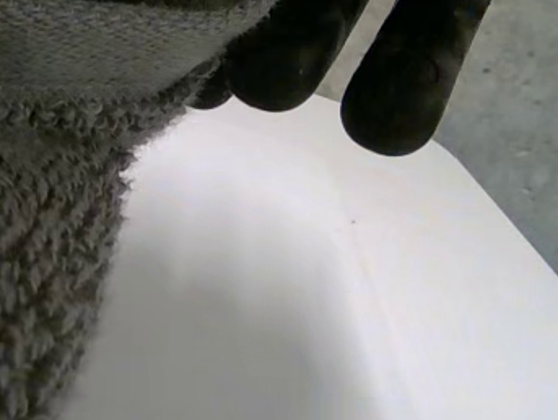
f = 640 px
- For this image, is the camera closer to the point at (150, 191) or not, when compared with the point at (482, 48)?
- yes
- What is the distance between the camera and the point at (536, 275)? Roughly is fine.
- Estimated at 359 mm.
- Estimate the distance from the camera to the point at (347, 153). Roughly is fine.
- Close to 427 mm.
